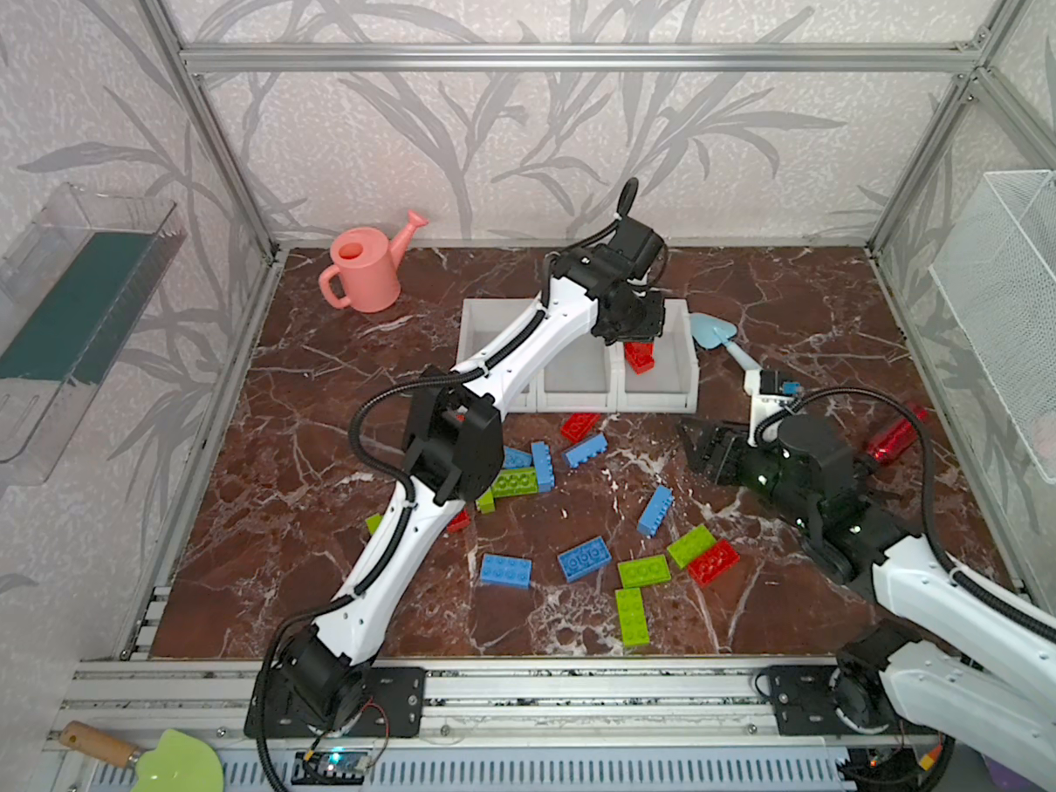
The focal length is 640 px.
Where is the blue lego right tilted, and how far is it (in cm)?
(660, 502), 87.8 cm
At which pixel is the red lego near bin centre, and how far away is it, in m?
(578, 427), 0.956 m
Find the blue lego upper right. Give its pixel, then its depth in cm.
(598, 445), 93.6 cm
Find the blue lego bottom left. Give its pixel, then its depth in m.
(496, 570), 0.835 m
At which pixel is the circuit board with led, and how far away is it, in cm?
(312, 768), 72.8 cm
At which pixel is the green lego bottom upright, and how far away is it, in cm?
(630, 603), 81.0 cm
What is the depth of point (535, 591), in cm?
83.2
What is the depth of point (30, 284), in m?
0.713
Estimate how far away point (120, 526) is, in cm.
86.0
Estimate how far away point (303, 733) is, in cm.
72.8
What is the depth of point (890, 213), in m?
1.196
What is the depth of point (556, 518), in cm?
89.5
